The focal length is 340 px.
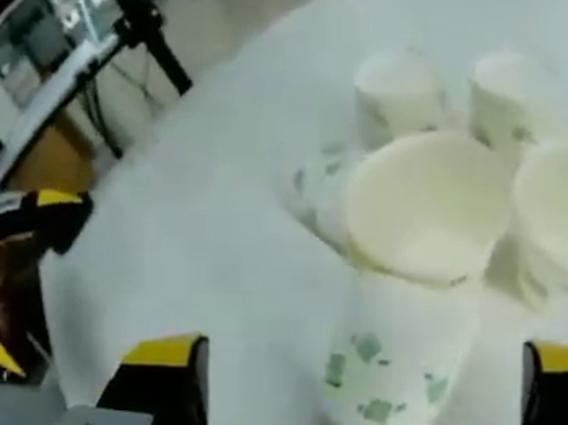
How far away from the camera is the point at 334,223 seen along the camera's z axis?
0.189 meters

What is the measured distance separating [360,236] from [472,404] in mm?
113

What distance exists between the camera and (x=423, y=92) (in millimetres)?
176

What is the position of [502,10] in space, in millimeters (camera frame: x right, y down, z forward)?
(262, -257, 315)

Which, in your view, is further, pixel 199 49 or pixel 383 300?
pixel 199 49

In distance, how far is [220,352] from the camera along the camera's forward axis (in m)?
0.233

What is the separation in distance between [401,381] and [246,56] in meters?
0.503

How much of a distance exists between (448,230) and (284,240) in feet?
0.500

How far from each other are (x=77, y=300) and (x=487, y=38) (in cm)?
55.9

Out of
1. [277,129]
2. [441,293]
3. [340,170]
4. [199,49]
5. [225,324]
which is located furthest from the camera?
[199,49]

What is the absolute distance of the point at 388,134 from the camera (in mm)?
197

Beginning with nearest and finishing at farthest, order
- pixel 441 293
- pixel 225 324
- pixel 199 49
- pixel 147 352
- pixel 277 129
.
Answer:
1. pixel 147 352
2. pixel 441 293
3. pixel 225 324
4. pixel 277 129
5. pixel 199 49

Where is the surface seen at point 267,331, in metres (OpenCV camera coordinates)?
(-0.013, 0.080, 0.226)

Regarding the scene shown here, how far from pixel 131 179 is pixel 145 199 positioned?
0.071m

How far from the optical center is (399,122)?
18.7cm

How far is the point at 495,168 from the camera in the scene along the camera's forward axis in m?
0.126

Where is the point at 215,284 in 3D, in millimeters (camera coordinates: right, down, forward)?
(-56, 57, 270)

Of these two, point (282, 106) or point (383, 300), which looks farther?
point (282, 106)

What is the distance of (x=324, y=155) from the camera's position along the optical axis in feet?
0.677

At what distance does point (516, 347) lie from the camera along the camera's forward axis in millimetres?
146

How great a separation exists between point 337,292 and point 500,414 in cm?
12.7

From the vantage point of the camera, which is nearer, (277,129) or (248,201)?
(248,201)

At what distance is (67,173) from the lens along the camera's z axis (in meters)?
1.507
